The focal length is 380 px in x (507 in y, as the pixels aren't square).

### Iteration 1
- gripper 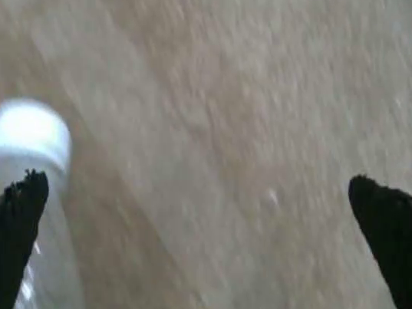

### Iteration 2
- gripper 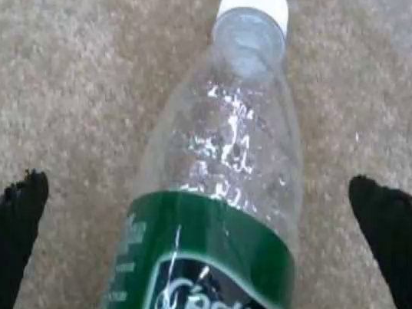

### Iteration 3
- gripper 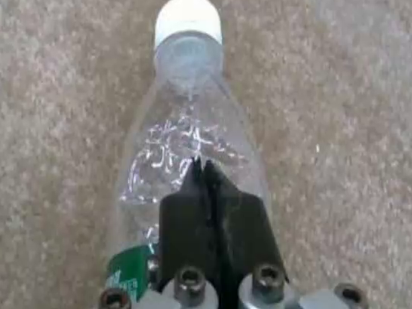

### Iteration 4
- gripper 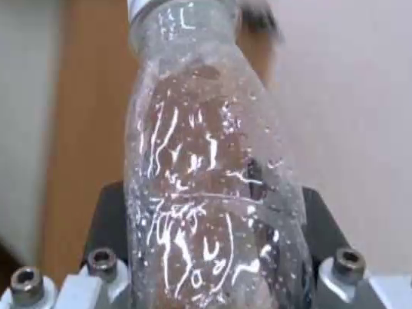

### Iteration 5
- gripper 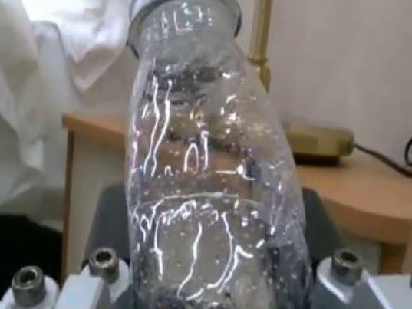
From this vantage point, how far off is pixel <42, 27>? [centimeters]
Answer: 53.9 cm
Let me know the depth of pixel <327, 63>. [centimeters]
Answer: 67.0 cm
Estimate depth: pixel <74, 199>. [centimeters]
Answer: 44.0 cm
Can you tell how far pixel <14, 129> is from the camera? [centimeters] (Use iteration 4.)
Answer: 22.5 cm
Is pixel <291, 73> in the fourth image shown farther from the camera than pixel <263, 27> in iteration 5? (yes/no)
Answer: yes
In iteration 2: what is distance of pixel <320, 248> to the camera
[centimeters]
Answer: 17.9 cm
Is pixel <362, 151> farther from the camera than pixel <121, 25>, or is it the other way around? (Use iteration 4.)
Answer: pixel <362, 151>
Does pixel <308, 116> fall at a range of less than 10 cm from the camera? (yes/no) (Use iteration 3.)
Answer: no
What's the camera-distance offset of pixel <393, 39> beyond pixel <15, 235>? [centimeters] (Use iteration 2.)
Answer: 15.0 cm
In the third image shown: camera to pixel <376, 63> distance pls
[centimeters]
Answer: 24.9 cm
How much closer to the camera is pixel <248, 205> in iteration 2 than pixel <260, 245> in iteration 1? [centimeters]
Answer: 12.7 cm
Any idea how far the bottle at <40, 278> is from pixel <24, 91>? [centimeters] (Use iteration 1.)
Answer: 7.3 cm
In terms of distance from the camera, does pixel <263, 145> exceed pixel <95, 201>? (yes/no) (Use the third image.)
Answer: yes
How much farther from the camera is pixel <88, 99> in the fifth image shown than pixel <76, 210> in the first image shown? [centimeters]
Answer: 39.6 cm
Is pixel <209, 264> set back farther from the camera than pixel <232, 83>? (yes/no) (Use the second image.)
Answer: no
